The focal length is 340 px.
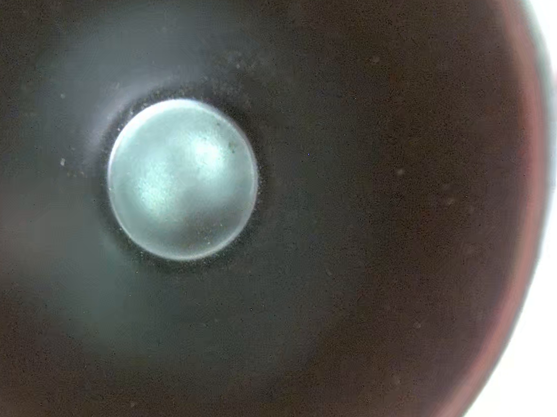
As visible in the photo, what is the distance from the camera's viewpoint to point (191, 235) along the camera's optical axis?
0.14 m

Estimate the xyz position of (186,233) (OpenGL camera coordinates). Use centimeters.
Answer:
(-3.9, -1.0, -13.6)

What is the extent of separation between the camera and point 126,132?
12.7 centimetres

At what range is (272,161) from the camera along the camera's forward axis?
0.422ft

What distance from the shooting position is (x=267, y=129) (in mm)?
124

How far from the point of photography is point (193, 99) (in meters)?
0.13

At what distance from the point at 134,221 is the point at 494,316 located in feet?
0.38

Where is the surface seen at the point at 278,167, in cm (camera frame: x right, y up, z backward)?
(-0.1, 1.4, -12.7)

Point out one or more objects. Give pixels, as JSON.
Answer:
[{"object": "black mug", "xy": [183, 301]}]

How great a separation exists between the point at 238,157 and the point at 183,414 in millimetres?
92

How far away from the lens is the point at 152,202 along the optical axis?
5.16 inches

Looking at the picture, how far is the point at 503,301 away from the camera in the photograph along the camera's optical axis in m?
0.07

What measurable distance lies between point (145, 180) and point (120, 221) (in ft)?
0.06

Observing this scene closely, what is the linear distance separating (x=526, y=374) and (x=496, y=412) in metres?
0.03

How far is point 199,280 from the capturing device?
0.13m
